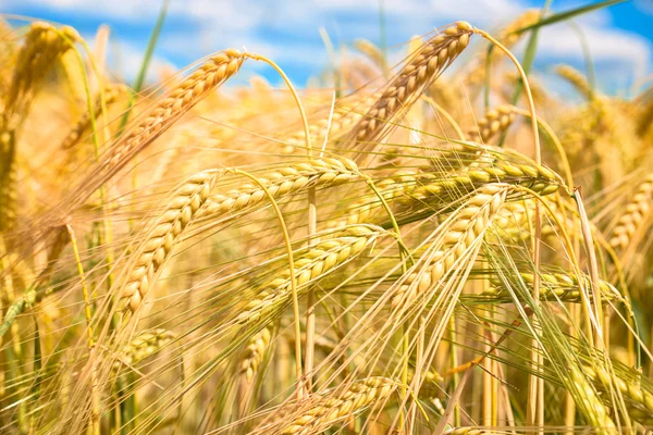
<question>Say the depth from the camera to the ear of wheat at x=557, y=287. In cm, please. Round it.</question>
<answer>Close to 44 cm.</answer>
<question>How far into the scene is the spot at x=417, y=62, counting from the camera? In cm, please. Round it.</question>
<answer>Roughly 46 cm.</answer>
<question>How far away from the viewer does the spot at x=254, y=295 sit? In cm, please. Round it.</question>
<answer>It's roughly 41 cm from the lens.</answer>
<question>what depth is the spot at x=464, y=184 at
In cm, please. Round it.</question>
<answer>It's roughly 43 cm from the lens.</answer>
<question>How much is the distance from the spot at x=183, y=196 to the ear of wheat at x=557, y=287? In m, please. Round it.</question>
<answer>About 0.20 m.</answer>
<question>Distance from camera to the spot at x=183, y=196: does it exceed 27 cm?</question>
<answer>Yes.</answer>
